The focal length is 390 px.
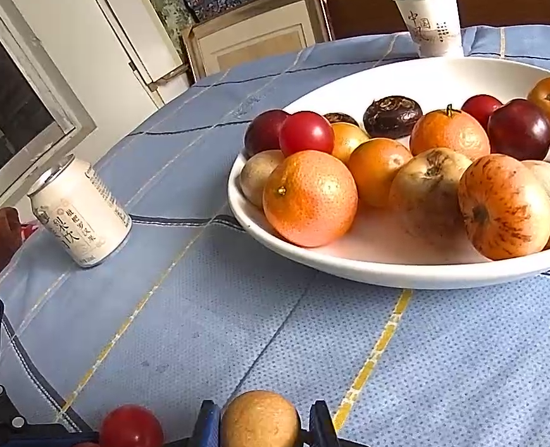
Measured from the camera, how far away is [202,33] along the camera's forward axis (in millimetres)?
1467

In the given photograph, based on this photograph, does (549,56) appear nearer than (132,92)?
Yes

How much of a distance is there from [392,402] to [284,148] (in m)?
0.141

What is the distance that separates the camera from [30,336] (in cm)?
28.5

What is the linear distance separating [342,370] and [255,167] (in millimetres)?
124

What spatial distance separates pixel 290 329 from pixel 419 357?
0.063 m

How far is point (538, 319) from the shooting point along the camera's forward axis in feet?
0.435

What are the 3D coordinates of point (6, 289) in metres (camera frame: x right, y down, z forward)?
(-0.329, 0.062, 0.393)

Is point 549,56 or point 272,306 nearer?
point 272,306

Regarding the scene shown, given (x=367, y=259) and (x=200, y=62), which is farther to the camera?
(x=200, y=62)

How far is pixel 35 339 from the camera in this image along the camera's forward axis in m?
0.278

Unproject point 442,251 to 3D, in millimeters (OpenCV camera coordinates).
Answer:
(73, 9, 159)

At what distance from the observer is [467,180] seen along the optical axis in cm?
13.3

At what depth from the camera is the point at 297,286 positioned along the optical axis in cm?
20.0

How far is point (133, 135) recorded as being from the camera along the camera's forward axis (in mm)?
597

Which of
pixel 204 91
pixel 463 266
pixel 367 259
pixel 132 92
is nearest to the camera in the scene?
pixel 463 266

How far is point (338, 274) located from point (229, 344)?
0.228 ft

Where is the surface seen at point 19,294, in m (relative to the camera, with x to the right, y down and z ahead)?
(-0.284, 0.063, 0.363)

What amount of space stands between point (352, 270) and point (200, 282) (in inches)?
4.66

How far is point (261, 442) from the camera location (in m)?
0.096

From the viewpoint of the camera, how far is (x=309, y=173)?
0.176m

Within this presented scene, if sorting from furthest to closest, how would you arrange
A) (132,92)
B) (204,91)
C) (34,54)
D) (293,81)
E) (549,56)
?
(132,92)
(34,54)
(204,91)
(293,81)
(549,56)

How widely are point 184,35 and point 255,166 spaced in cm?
157.8
